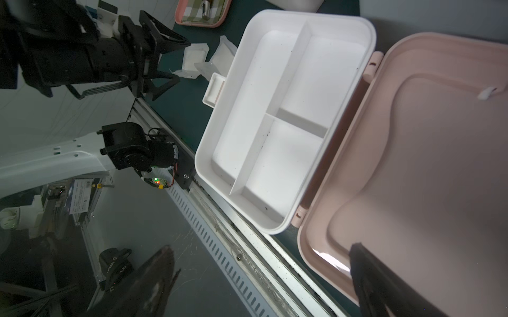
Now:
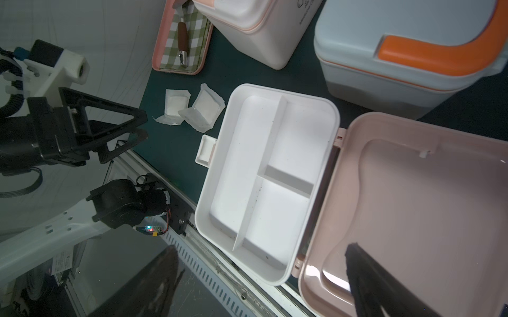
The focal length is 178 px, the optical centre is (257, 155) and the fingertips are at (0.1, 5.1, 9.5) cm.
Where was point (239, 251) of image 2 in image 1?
[237, 197]
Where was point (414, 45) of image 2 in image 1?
out of view
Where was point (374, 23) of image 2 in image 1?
out of view
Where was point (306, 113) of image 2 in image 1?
[332, 47]
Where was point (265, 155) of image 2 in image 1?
[277, 95]
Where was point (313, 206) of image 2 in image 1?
[325, 151]
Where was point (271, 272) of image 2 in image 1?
[268, 222]
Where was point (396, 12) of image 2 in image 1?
out of view
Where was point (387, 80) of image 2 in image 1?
out of view
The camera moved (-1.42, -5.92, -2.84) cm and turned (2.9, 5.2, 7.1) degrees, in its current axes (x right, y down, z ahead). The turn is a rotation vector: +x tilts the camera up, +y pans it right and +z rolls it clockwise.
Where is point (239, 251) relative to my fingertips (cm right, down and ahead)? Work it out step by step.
Match in image 1: (237, 197)
Lens distortion: small, but non-square pixels can throw off triangulation
Depth by eye ~ 24.9 cm
Right of the camera ~ -2.5 cm
Down from the camera ~ 12.5 cm
From the fingertips = (right, down, depth) - fingertips = (-2.5, 12.5, 24.9) - (0.1, 5.1, 9.5) = (-2.6, 7.4, 15.4) cm
Between the fingers? no
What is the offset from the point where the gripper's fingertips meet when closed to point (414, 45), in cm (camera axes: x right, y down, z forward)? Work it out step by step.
Match in image 1: out of view, so can't triangulate
Depth by eye ~ 15.7 cm
Right of the camera ~ 13.9 cm
Down from the camera ~ -9.1 cm
From the fingertips = (right, down, depth) - fingertips = (13.9, -9.1, 15.7) - (0.1, 5.1, 9.5) = (13.8, -14.2, 6.2) cm
Between the fingers? no
